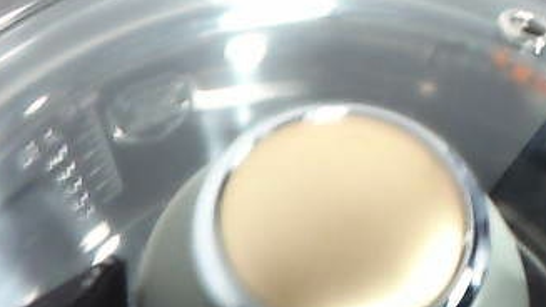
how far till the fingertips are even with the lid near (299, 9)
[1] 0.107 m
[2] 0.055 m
1

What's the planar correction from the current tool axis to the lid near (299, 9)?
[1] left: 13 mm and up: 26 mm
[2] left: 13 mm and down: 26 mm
1

